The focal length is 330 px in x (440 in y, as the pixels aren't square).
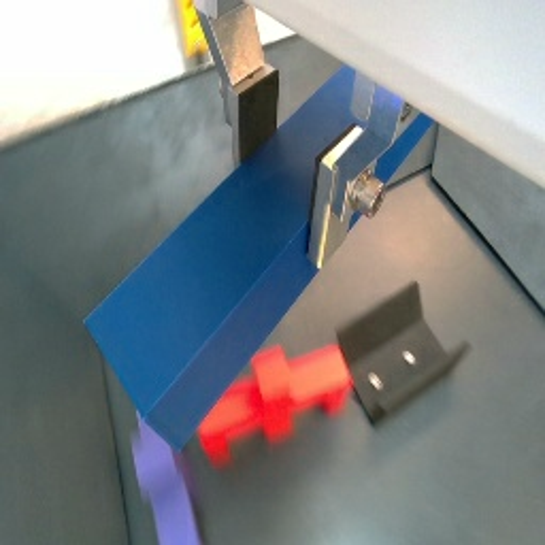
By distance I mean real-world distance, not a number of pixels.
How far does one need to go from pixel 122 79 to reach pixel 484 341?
56.3 cm

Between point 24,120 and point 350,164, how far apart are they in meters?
0.511

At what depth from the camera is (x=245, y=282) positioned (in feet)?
0.438

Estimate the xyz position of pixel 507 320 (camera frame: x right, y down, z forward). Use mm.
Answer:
(317, 45, 433)

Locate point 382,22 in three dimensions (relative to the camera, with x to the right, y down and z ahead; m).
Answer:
(0.022, -0.036, 0.064)

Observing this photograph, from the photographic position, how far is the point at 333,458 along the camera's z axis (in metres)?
0.367

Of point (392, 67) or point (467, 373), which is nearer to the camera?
point (392, 67)

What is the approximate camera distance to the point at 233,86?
0.147 meters

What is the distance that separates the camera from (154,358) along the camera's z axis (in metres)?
0.121

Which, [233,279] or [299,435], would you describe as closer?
[233,279]

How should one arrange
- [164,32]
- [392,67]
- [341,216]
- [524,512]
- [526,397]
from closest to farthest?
[392,67] < [341,216] < [524,512] < [526,397] < [164,32]

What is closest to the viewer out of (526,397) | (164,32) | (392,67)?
(392,67)

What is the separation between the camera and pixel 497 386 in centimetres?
39.5

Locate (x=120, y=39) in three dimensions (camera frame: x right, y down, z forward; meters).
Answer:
(-0.198, -0.240, 0.449)

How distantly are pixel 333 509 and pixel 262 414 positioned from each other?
0.356ft

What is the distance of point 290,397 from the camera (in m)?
0.327

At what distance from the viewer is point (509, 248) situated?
463 mm

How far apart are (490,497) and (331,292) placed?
0.243 meters

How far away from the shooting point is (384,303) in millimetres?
410

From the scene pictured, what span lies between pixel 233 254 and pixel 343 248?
38.2 centimetres

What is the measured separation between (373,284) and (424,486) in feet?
0.647

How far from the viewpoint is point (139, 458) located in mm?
277

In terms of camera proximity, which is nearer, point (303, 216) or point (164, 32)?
point (303, 216)
